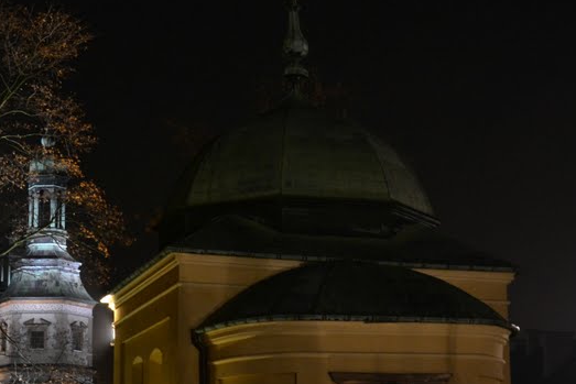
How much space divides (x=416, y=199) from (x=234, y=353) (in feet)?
22.0

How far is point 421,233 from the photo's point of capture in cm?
2570

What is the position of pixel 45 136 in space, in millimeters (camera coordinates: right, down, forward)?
(-6514, -1487, 33286)

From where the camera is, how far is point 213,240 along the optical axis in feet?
76.5

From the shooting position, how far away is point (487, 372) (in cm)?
2184

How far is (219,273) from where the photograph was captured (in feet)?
75.5

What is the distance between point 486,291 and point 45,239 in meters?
48.4

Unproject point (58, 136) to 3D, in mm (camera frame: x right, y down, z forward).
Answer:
(-6010, -1450, 32505)

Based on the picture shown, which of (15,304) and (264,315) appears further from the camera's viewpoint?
(15,304)

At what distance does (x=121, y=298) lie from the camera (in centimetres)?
2718

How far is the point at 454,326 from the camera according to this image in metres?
21.4

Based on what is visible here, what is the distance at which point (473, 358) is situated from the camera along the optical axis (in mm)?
21692

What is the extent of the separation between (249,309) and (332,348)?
163 cm

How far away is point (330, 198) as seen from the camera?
25.3 m

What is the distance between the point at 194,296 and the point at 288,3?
9619 millimetres

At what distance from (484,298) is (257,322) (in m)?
5.95

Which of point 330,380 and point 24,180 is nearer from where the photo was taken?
point 330,380

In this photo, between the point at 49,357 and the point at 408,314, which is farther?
the point at 49,357

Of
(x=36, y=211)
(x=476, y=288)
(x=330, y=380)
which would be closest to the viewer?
(x=330, y=380)

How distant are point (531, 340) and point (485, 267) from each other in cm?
3899

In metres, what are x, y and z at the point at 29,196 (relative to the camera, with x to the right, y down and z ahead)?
(-7.59, 0.12, 36.23)

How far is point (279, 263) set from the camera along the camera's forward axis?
2337cm

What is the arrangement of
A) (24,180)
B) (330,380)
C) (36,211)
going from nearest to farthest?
(330,380) < (24,180) < (36,211)
